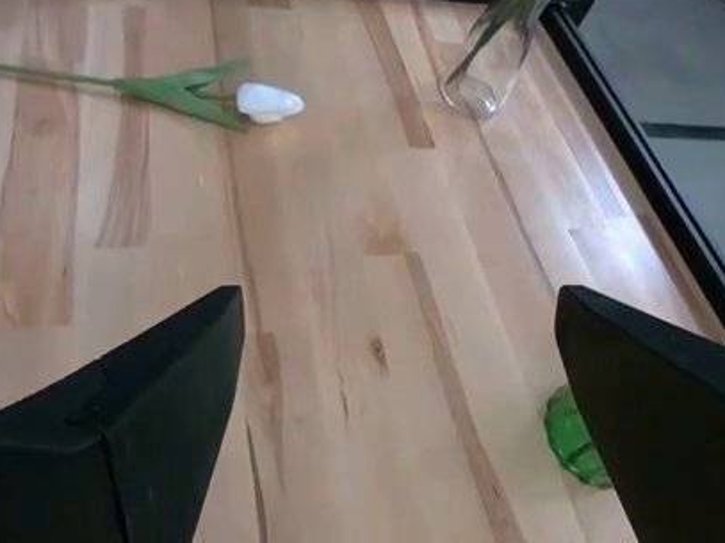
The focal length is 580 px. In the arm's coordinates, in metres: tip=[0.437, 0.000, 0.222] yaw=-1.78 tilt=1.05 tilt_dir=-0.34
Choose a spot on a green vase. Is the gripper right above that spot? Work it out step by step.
Green vase: at (570, 444)
Where the gripper would land: (279, 538)
Gap right in the picture ≈ 0.164 m
Gap up in the picture ≈ 0.053 m
Picture right, in the arm's axes = (cos(yaw), sin(yaw)) = (cos(-1.78), sin(-1.78)) = (-0.208, -0.978)
Picture up, in the arm's axes = (-sin(yaw), cos(yaw)) = (0.978, -0.208)
Move = gap right * picture right + gap up * picture up = 0.164 * (-0.208, -0.978) + 0.053 * (0.978, -0.208) = (0.018, -0.171) m
Target = tip + move = (0.437, 0.000) + (0.018, -0.171) = (0.455, -0.171) m
Distance to move = sqrt(0.018^2 + (-0.171)^2) = 0.172 m
Lined up (within 0.02 m)? 0.172 >= 0.02, so no
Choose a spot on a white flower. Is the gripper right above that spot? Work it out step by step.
White flower: at (266, 104)
Where the gripper would land: (279, 538)
Gap right in the picture ≈ -0.038 m
Gap up in the picture ≈ 0.276 m
Picture right, in the arm's axes = (cos(yaw), sin(yaw)) = (cos(-1.78), sin(-1.78)) = (-0.208, -0.978)
Picture up, in the arm's axes = (-sin(yaw), cos(yaw)) = (0.978, -0.208)
Move = gap right * picture right + gap up * picture up = -0.038 * (-0.208, -0.978) + 0.276 * (0.978, -0.208) = (0.278, -0.020) m
Target = tip + move = (0.437, 0.000) + (0.278, -0.020) = (0.715, -0.020) m
Distance to move = sqrt(0.278^2 + (-0.020)^2) = 0.279 m
Lined up (within 0.02 m)? 0.279 >= 0.02, so no
